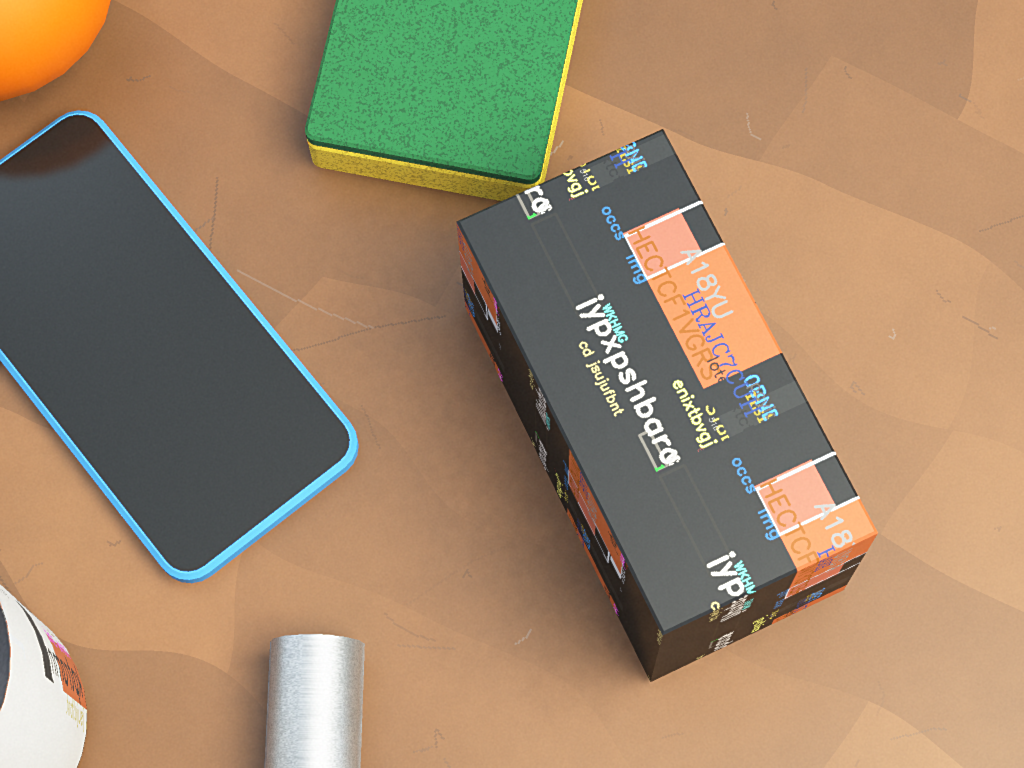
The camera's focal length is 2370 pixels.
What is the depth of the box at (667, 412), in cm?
67.4
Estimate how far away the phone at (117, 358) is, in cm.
70.5
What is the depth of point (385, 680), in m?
0.685
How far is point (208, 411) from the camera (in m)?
0.700
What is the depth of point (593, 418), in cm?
62.7
